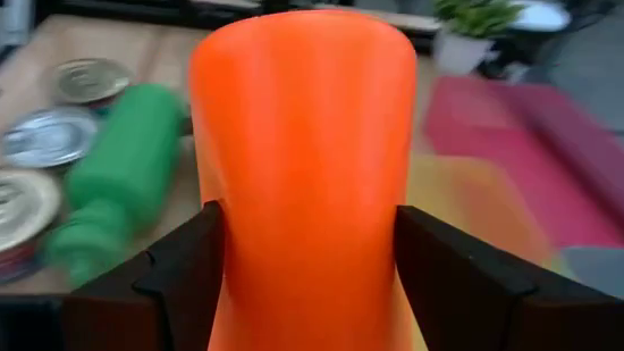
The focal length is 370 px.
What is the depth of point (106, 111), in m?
0.380
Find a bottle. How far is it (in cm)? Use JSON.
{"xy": [304, 143], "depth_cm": 9.0}
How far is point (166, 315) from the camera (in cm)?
6.1
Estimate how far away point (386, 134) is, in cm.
9.4
